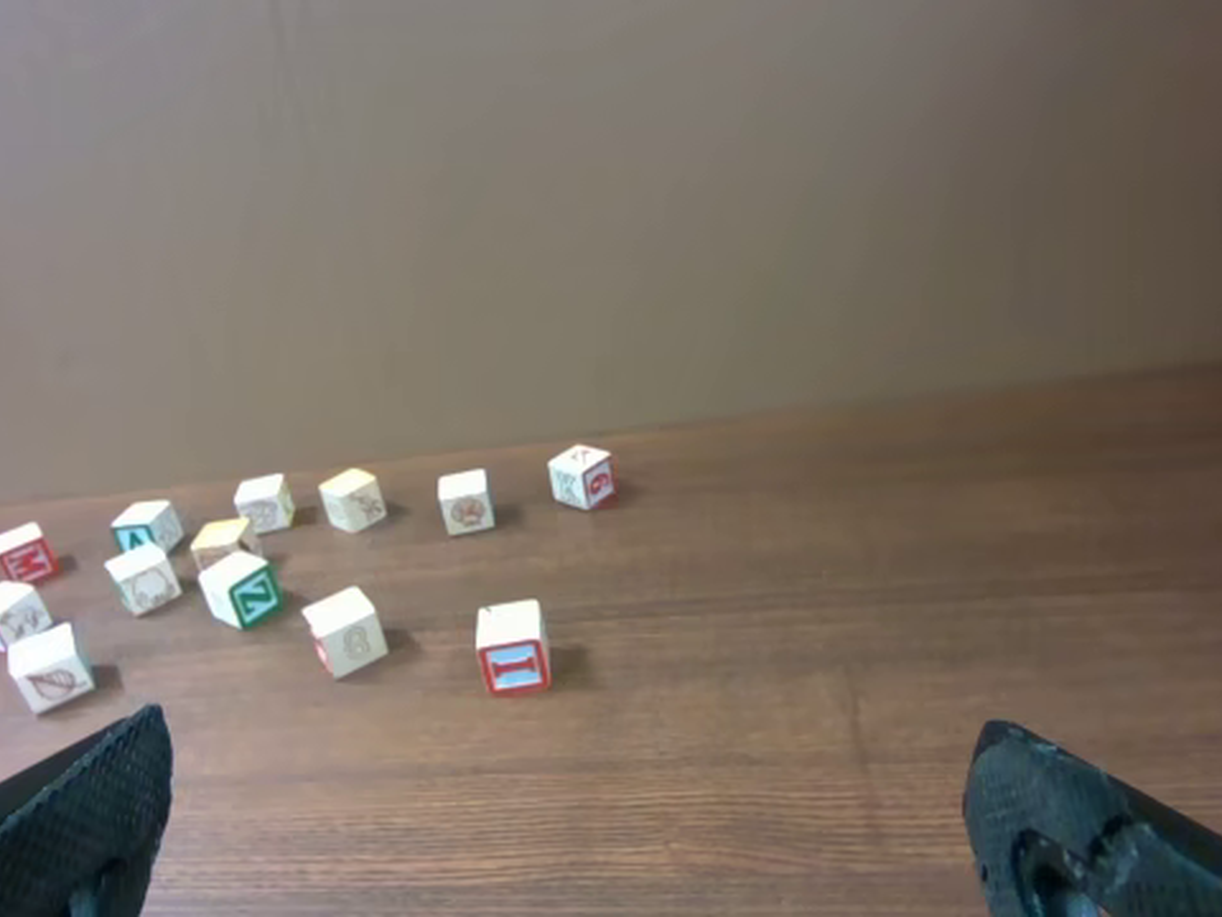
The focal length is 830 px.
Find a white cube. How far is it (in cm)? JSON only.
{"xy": [342, 620], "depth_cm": 41.0}
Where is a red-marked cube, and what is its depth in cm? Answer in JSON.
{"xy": [21, 548], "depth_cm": 55.5}
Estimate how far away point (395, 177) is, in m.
0.568
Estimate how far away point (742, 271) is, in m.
0.581
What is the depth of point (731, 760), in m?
0.328
